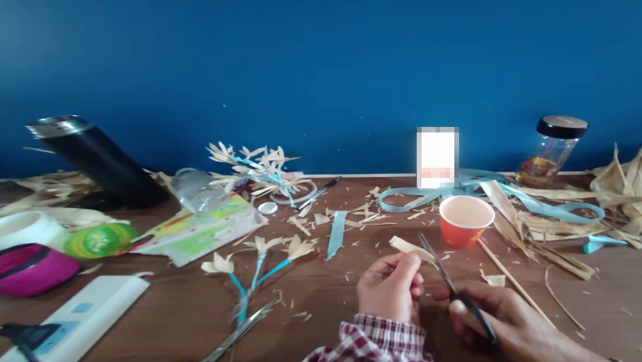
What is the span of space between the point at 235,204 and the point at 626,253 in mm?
652

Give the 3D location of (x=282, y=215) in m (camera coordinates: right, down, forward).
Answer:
(-0.062, 0.082, 0.494)

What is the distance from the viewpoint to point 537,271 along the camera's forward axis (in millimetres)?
279

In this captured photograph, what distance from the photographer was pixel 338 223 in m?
0.435

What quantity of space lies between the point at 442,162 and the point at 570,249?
26.8 centimetres

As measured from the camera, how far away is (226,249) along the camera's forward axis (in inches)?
17.55

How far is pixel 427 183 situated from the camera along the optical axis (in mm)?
436

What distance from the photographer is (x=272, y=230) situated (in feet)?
1.515

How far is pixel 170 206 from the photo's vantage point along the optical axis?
577 millimetres

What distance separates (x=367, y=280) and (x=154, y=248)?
35.1 centimetres

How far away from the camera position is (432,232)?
37.5cm

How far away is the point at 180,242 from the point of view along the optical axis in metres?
0.474

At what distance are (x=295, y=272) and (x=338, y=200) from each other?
17.3cm

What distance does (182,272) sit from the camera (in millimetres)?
429

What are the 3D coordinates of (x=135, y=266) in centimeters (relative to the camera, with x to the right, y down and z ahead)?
(-25.1, 15.9, 46.3)

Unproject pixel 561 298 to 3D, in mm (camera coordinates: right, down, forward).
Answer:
(292, 197, 248)

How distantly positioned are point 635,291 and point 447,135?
38.8 centimetres

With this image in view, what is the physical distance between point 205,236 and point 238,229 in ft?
0.157
